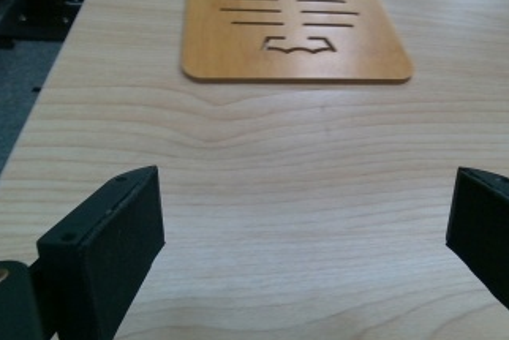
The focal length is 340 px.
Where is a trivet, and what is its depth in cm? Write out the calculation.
Position in the image: (296, 29)
Edges: (184, 29), (394, 29)
Apparent size = 394 - 184 = 210 px
True size ≈ 14.1 cm
Depth = focal length · true size / apparent size = 340 · 14.1 / 210 = 22.8 cm
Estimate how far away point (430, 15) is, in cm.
25.9
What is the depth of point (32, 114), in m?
0.170
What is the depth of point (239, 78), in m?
0.193
